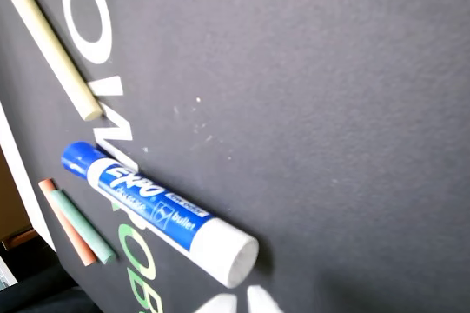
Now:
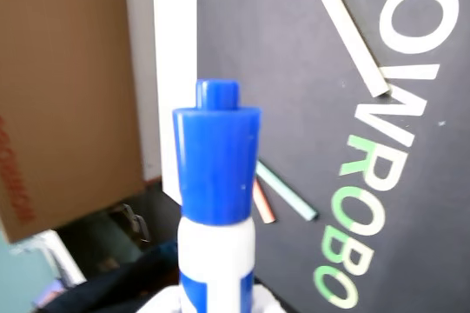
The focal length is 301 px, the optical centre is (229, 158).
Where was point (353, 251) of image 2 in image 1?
[150, 297]
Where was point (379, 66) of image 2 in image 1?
[86, 82]
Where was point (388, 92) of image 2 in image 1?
[104, 112]
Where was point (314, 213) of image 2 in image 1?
[112, 254]
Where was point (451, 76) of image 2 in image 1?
[132, 86]
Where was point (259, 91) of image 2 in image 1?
[36, 115]
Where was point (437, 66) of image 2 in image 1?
[118, 78]
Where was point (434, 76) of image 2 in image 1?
[122, 91]
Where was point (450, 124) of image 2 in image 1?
[152, 150]
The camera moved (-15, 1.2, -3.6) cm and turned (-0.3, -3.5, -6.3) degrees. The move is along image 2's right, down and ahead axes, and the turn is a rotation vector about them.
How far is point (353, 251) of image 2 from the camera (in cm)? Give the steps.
In image 1: (150, 297)
Lens distortion: small
With the camera's turn undone = (150, 297) rotated by (0.3, 3.5, 6.3) degrees = (155, 285)
Parallax in x = 155 - 353 = -198 px
Pixels from centre = 155 - 229 = -74 px
Depth = (focal length × move right - pixels from centre × move ahead) / parallax = (301 × (-15) - (-74) × (-3.6)) / (-198) = (-4515 - 266.4) / (-198) = -4781.4 / (-198) = 24.1 cm
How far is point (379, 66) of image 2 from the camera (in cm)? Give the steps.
In image 1: (86, 82)
Lens distortion: small
With the camera's turn undone = (86, 82) rotated by (0.3, 3.5, 6.3) degrees = (117, 68)
Parallax in x = 117 - 379 = -262 px
Pixels from centre = 117 - 229 = -112 px
Depth = (focal length × move right - pixels from centre × move ahead) / parallax = (301 × (-15) - (-112) × (-3.6)) / (-262) = (-4515 - 403.2) / (-262) = -4918.2 / (-262) = 18.8 cm
